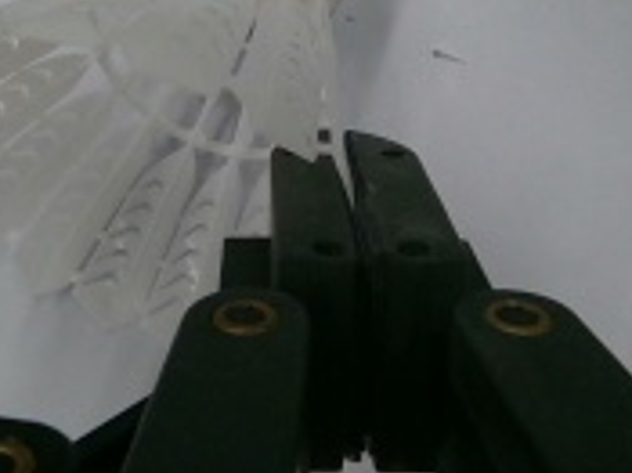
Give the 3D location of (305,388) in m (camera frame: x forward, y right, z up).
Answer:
(0.067, -0.001, -0.013)

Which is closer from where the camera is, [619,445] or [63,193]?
[619,445]

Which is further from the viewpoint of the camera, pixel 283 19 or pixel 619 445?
pixel 283 19

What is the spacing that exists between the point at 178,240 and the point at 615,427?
71 millimetres

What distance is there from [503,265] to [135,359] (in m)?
0.059

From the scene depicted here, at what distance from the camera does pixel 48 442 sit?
0.063m

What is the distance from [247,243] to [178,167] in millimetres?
30

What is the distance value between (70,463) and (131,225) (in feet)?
0.196

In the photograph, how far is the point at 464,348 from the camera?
74 millimetres

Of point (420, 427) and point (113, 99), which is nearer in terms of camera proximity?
point (420, 427)

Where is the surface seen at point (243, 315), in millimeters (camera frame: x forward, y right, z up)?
(77, -7, -8)

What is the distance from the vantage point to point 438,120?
0.135 metres

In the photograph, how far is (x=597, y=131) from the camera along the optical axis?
134 millimetres

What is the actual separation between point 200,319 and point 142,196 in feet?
0.160

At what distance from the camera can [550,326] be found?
7.5cm

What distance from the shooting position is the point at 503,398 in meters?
0.066

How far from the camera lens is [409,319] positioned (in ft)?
0.270

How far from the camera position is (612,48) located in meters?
0.139

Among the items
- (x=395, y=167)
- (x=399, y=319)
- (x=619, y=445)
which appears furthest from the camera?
(x=395, y=167)

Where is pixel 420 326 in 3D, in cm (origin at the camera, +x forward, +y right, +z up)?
(8.2, 1.1, -0.9)

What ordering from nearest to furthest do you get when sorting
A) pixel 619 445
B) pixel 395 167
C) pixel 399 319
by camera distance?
1. pixel 619 445
2. pixel 399 319
3. pixel 395 167

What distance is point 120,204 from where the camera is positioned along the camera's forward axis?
11.9cm

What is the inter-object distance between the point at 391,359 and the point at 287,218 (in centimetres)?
2.0
